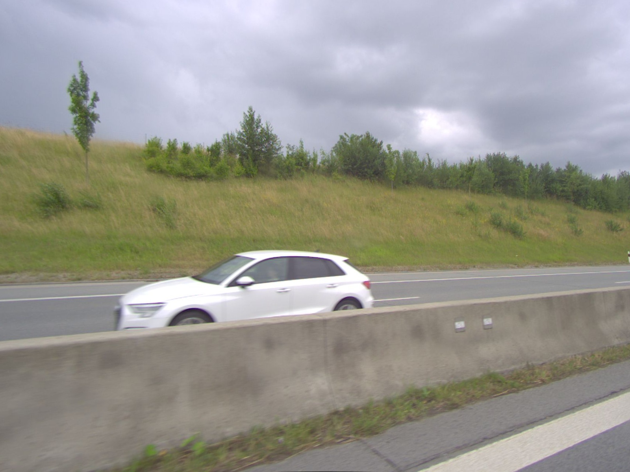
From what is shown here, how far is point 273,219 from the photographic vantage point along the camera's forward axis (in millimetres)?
24562

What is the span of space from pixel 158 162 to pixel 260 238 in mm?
11655

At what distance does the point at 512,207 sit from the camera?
41052 millimetres

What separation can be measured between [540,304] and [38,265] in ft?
54.2

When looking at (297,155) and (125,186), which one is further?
(297,155)

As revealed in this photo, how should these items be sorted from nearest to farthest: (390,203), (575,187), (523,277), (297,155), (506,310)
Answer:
1. (506,310)
2. (523,277)
3. (390,203)
4. (297,155)
5. (575,187)

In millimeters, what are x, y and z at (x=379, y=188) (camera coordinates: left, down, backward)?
(-6386, -4490, -38179)

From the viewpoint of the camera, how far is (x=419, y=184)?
43670mm

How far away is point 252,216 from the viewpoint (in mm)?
24183

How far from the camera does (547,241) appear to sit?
34379mm

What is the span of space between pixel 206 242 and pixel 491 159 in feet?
154

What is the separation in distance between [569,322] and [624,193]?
7128 centimetres

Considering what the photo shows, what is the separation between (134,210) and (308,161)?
70.2 ft

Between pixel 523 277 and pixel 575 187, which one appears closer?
pixel 523 277

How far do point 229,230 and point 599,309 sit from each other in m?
18.0

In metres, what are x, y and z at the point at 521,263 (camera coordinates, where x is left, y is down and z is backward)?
(-14.57, 1.86, -26.85)

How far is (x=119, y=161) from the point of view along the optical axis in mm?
27993

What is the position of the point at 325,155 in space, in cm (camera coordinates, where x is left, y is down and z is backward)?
(-103, -766, -3865)

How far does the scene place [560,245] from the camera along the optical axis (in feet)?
112

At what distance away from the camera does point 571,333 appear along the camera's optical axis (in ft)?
16.9

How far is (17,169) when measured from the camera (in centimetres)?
2225

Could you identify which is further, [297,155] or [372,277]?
[297,155]

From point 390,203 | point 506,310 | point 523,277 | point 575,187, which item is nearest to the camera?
point 506,310
